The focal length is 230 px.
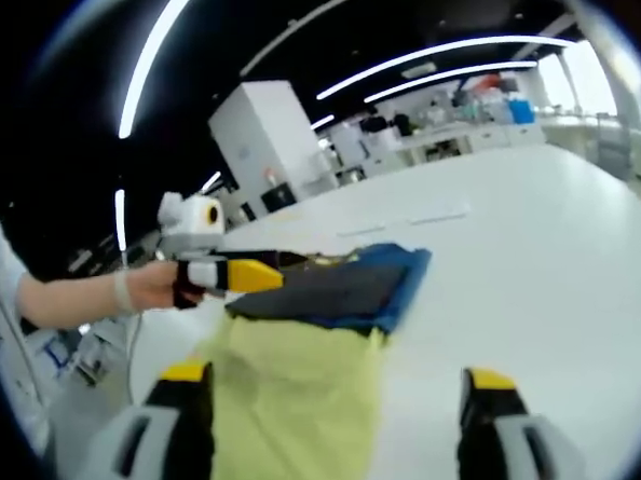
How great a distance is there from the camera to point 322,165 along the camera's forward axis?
8.703ft

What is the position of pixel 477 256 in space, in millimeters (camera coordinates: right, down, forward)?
(200, 16, 238)

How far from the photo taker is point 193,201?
0.241m

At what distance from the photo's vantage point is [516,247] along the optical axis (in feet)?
0.680

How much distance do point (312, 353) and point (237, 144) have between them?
3.295 m

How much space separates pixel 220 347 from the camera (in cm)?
30.0

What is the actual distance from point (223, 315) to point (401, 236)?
0.363 meters

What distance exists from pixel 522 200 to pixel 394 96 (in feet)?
21.831

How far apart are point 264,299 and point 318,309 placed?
0.131 metres

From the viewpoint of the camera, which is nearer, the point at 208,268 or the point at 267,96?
the point at 208,268

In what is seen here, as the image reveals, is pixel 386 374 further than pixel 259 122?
No

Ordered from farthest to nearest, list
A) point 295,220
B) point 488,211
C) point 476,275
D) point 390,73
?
point 390,73, point 295,220, point 488,211, point 476,275

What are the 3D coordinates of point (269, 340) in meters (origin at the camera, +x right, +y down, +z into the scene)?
(-0.070, 0.132, 0.274)

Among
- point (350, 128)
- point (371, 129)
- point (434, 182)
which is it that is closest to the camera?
point (434, 182)

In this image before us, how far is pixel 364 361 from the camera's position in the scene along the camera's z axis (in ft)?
0.582

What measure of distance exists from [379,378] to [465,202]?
38.2 centimetres

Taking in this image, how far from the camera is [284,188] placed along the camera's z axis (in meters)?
2.796

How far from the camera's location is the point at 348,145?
235.5 centimetres

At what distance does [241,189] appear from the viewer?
3.279 m

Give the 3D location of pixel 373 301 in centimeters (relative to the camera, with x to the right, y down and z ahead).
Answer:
(6.1, 7.0, 24.6)

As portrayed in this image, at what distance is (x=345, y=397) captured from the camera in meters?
0.149

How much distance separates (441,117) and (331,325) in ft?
20.332

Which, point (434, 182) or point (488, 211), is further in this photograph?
point (434, 182)
